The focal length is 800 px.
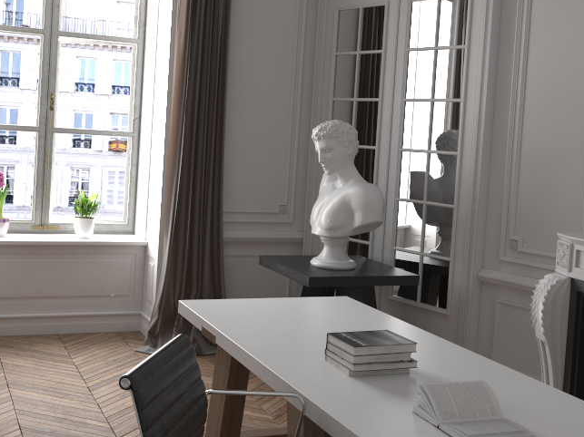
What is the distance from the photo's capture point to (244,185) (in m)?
5.98

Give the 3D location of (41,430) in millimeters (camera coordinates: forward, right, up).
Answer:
(4061, -1261, -1063)

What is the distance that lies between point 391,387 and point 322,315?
1.00 meters

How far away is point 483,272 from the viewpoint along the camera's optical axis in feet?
16.3

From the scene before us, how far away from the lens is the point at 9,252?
5.66m

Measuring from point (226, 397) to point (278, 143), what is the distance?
294 centimetres

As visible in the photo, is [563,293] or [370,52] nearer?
[563,293]

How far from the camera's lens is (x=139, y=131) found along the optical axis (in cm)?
627

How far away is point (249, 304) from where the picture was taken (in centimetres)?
382

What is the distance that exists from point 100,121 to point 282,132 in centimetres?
357

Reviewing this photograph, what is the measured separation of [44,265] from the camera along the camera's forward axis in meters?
5.78

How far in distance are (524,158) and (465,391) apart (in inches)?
102

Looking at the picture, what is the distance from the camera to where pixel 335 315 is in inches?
146

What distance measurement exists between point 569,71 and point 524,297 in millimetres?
1326

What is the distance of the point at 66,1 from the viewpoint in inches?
339

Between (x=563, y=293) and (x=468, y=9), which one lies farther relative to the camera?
(x=468, y=9)

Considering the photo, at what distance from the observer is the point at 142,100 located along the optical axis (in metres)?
6.23

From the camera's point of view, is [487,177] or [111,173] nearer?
[487,177]

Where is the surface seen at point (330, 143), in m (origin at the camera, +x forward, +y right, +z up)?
(4.91, 0.23, 0.46)

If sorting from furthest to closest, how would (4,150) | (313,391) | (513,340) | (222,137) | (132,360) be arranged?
(4,150) → (222,137) → (132,360) → (513,340) → (313,391)

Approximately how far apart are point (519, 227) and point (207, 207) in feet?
7.03

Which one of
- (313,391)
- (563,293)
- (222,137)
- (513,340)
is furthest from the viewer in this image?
(222,137)

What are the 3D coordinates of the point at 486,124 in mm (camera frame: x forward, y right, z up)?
(4869, 1169, 569)
